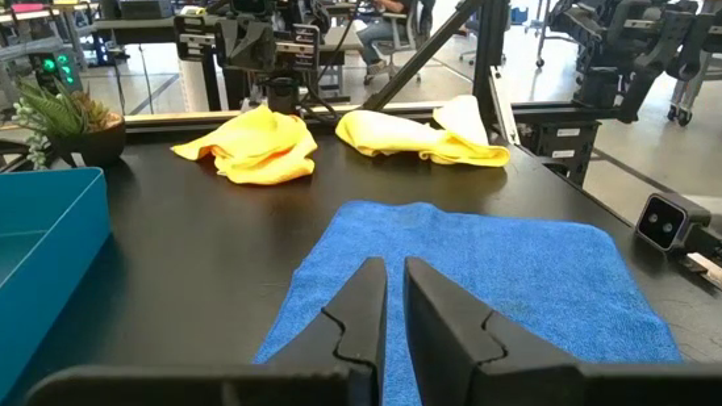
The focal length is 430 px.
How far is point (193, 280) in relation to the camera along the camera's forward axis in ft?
1.241

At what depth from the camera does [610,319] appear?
32.2cm

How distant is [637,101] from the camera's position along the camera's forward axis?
722mm

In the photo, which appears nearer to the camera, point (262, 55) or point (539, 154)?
point (262, 55)

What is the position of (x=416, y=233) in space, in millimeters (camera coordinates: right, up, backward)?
(57, -31, -441)

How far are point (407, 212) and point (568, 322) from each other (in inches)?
8.01

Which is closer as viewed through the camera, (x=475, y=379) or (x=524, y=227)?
(x=475, y=379)

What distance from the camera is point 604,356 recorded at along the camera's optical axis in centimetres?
29.2

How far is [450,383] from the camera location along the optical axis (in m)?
0.070

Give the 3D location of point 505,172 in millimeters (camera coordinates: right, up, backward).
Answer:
(196, 41, -579)

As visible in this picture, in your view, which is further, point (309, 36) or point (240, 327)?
point (309, 36)

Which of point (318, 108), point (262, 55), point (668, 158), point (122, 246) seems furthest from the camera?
point (668, 158)

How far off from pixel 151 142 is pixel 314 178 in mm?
320

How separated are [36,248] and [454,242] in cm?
35.2

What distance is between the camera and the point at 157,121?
2.465 feet

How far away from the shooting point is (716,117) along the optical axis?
365.4 centimetres

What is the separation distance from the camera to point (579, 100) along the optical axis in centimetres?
82.7

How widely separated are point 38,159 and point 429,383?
69.0cm

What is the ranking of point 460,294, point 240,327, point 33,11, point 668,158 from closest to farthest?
point 460,294
point 240,327
point 668,158
point 33,11

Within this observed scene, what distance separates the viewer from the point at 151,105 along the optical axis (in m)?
3.278

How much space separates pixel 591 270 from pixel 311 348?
0.386m

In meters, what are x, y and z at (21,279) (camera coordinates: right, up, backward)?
(-0.237, -0.053, -0.290)

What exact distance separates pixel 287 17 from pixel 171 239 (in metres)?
0.375
